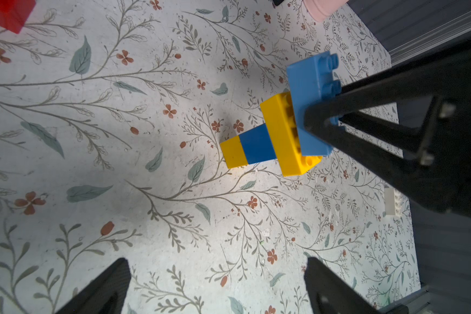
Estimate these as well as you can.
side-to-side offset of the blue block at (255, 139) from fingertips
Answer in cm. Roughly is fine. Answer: Estimate: 4 centimetres right.
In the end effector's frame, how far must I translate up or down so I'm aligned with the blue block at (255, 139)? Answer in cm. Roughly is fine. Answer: Go 3 centimetres up.
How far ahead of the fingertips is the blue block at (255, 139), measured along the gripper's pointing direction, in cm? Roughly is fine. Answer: About 11 centimetres.
